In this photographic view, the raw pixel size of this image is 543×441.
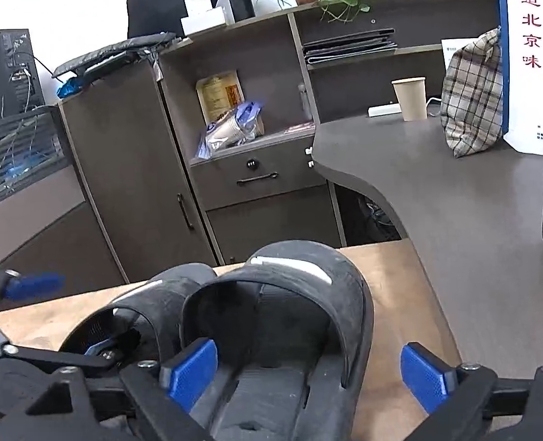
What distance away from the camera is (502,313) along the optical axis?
0.161 m

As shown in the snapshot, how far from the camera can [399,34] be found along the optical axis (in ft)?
3.585

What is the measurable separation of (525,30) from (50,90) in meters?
1.630

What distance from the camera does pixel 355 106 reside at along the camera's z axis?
4.024ft

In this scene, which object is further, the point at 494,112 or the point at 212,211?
the point at 212,211

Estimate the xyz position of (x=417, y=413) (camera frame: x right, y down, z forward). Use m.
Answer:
(0.076, 0.102, 0.163)

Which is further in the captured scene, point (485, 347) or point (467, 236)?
point (467, 236)

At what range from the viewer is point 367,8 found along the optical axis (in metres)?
0.813

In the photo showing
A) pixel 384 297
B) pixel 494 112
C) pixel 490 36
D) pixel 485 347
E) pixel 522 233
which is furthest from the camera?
pixel 494 112

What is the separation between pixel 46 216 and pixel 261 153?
696 millimetres

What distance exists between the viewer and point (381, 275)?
29.8 cm

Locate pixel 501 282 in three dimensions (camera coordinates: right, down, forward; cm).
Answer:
(13.6, 3.4, 18.4)

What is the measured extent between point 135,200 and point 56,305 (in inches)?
29.91

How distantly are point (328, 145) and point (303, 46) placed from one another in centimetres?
38.2

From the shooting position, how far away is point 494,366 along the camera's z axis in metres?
0.132

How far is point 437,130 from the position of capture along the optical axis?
0.590 m

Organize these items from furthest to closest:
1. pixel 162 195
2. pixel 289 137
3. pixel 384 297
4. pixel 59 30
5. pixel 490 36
pixel 59 30, pixel 162 195, pixel 289 137, pixel 490 36, pixel 384 297

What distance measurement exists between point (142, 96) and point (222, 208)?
0.431 metres

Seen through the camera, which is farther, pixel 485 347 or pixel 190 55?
pixel 190 55

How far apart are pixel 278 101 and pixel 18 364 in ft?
3.968

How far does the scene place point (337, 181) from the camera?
1.745 ft

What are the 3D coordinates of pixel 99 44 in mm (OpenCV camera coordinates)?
(-736, -749, 1289)

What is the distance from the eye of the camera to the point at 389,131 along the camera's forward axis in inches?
26.61
